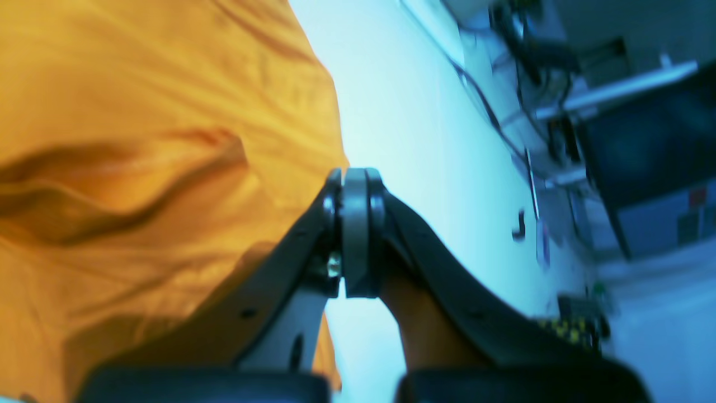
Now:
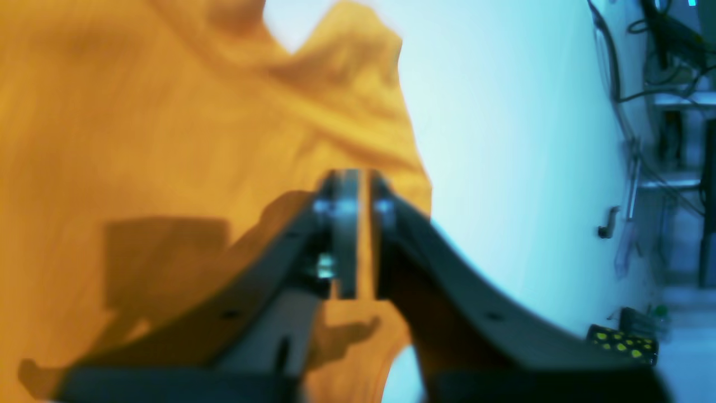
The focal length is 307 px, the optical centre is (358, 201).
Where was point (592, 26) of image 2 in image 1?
[457, 73]
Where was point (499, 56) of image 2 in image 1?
[378, 116]
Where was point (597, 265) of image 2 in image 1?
[522, 264]
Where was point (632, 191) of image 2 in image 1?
[533, 193]
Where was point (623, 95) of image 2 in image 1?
[500, 122]
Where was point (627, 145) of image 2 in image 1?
[517, 157]
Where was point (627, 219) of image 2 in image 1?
[536, 218]
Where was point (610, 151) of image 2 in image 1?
[504, 165]
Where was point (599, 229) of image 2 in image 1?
[514, 232]
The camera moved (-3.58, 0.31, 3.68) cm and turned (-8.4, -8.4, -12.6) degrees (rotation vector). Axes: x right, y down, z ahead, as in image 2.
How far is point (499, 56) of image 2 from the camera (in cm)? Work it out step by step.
In image 1: (378, 116)
Lens distortion: small
Without the rotation = (378, 116) rotated by (8.4, 8.4, 12.6) degrees = (451, 75)
Shift in x = 451 - 499 = -48 px
Pixels from centre = 451 - 358 = 93 px
Depth = (focal length · move right - pixels from centre · move ahead) / shift = (307 · (-3.58) - 93 · 3.68) / (-48) = (-1099.06 - 342.24) / (-48) = -1441.3 / (-48) = 30.0 cm
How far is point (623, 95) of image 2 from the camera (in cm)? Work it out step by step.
In image 1: (500, 122)
Lens distortion: small
Without the rotation = (500, 122) rotated by (8.4, 8.4, 12.6) degrees = (589, 106)
Shift in x = 589 - 623 = -34 px
Pixels from centre = 589 - 358 = 231 px
Depth = (focal length · move right - pixels from centre · move ahead) / shift = (307 · (-3.58) - 231 · 3.68) / (-34) = (-1099.06 - 850.08) / (-34) = -1949.14 / (-34) = 57.3 cm
